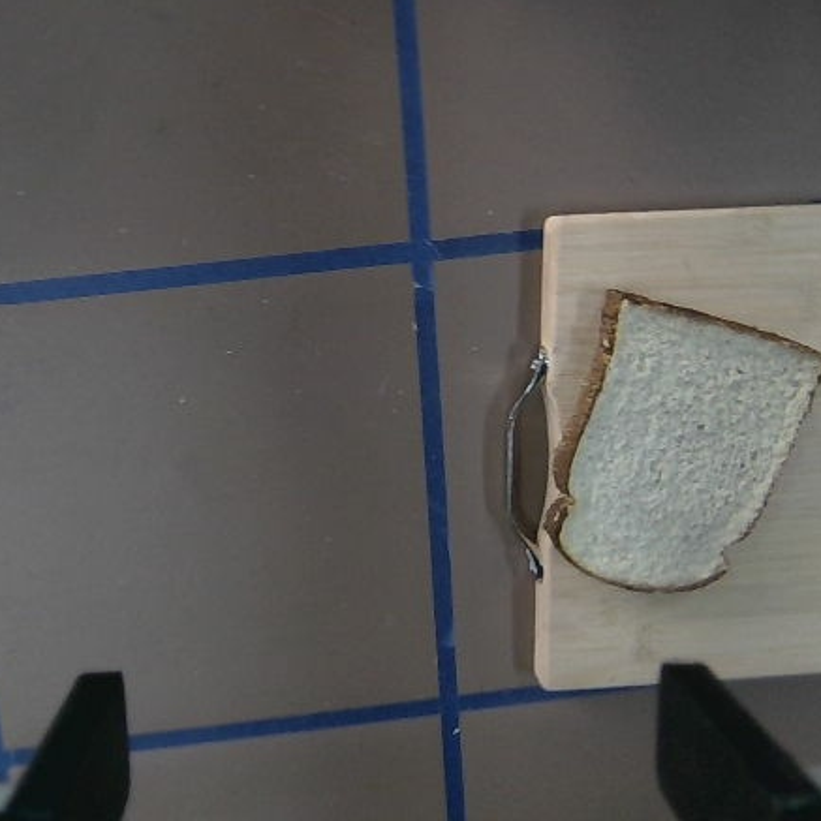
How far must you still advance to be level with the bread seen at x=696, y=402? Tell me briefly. Close to 24.2 centimeters.
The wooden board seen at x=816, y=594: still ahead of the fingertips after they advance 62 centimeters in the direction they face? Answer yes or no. no
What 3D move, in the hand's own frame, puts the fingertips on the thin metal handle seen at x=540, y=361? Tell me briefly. 9.2 centimeters to the right, 3.3 centimeters up and 26.4 centimeters forward.
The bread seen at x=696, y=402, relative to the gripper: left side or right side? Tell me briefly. Right.
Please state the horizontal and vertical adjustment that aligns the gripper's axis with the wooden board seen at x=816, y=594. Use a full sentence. Move the gripper 23.7 centimeters to the right and 8.6 centimeters down.
